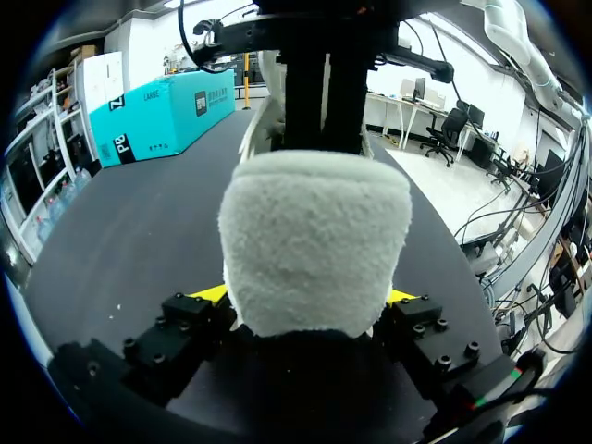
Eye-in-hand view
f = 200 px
what is distance of the spot at pixel (356, 133) to the camera
a) 0.06 m b) 0.11 m
b
Depth to the spot at pixel (432, 141), please.
a) 4.63 m b) 1.90 m c) 7.24 m d) 2.97 m
d
When you look at this photo, can you tell me which of the two, the spot at pixel (442, 114) or the spot at pixel (331, 323), is positioned farther away from the camera that took it?
a) the spot at pixel (331, 323) b) the spot at pixel (442, 114)
b
Less than 0.9 m from the camera: is that where the spot at pixel (372, 96) is?
a) Yes b) No
b
Range to the spot at pixel (425, 317)?
a) 0.10 m b) 0.06 m
b
How far back from the lens is the spot at pixel (407, 168)?
a) 0.98 m b) 2.06 m c) 0.68 m d) 1.42 m
b
